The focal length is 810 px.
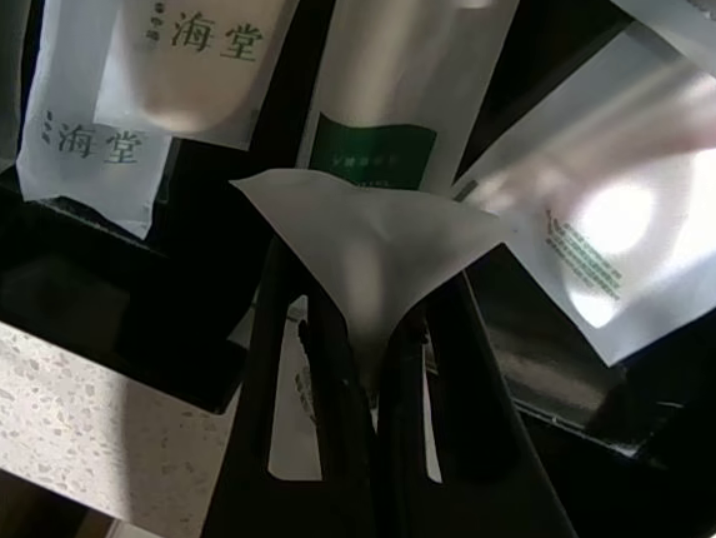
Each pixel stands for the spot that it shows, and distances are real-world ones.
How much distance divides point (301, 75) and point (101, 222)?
0.074 metres

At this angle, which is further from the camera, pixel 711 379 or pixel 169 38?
pixel 711 379

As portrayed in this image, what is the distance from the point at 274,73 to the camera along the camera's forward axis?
0.191 m

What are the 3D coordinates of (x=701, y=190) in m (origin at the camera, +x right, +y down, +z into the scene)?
(0.073, -0.017, 0.181)

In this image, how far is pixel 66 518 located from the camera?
1.266 metres

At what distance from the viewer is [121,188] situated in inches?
8.16

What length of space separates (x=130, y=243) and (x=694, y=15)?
6.08 inches

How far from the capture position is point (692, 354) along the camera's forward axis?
0.726 ft

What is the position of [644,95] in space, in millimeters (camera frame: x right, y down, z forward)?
(59, -36, 174)

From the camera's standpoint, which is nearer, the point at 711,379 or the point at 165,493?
the point at 711,379

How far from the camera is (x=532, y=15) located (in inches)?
6.76

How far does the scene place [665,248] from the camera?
0.622ft

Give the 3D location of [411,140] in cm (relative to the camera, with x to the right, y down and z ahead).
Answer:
(1.2, -2.9, 18.7)

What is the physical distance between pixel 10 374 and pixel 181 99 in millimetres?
149

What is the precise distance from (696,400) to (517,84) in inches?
4.25

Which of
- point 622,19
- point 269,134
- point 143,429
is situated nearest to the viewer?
point 622,19

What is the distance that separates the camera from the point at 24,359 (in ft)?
0.915

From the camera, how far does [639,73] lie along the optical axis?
17.3 centimetres

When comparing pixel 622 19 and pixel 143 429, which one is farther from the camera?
pixel 143 429

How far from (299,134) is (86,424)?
155 mm

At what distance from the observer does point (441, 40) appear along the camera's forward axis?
0.560ft

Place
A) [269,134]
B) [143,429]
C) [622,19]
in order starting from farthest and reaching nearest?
[143,429] > [269,134] > [622,19]

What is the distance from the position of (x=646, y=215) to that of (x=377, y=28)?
0.239 ft
